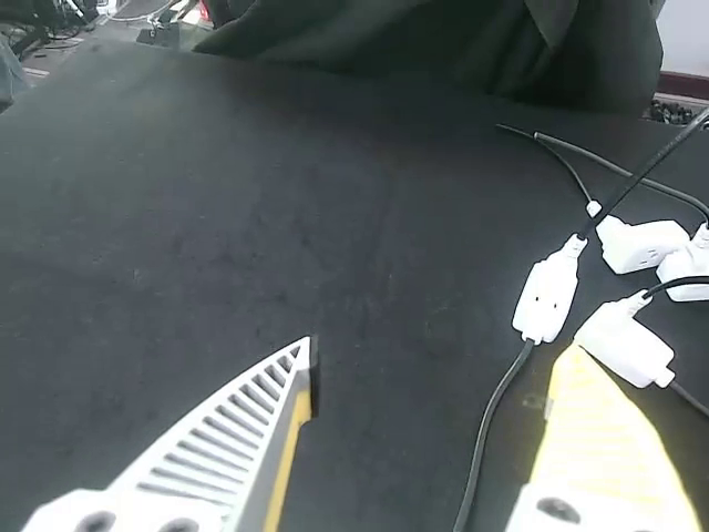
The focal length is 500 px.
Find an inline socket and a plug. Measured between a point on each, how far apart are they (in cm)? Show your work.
Inline socket: pixel (545, 303), depth ≈ 30.7 cm
Plug: pixel (626, 345), depth ≈ 29.7 cm
Difference in the image plane ≈ 4.9 cm
Depth difference = 30.7 − 29.7 = 1.0 cm
Total distance = √(difference in the image plane² + depth difference²) = √(4.9² + 1.0²) = 5.0 cm
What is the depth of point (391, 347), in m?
0.315
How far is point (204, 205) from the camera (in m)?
0.375
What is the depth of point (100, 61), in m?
0.462
